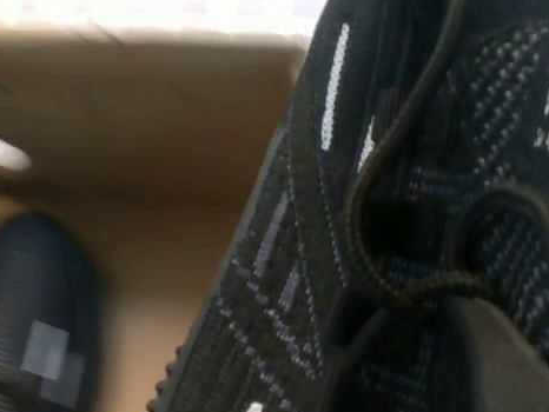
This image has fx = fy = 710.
The surface at (52, 151) appears at a camera distance of 15 inches.
A string stretched from the surface at (493, 132) to the surface at (118, 171) would measure 12 inches.
Of the surface at (179, 41) and the surface at (493, 132), the one sitting further away is the surface at (179, 41).
Relative to the camera, the surface at (33, 263) sits at a depth of 13 inches.
